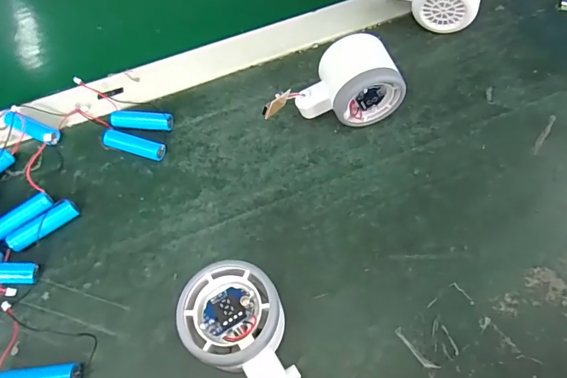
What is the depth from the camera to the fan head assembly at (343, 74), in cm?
35.3
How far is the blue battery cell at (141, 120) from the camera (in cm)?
36.8
